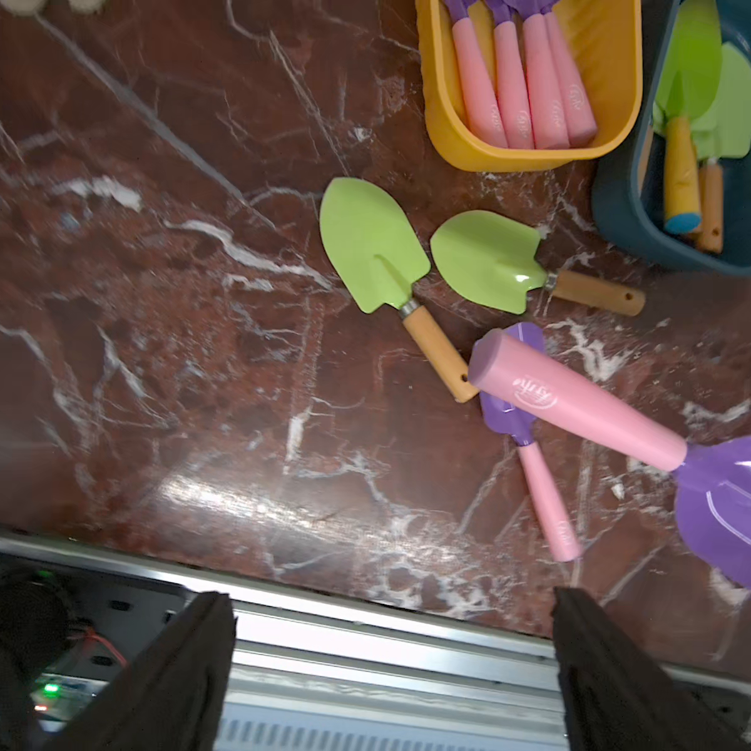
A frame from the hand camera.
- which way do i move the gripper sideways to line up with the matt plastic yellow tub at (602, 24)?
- right
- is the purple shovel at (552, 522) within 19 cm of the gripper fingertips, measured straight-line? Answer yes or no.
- no
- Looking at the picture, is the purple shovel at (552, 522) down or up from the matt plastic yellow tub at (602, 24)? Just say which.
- down
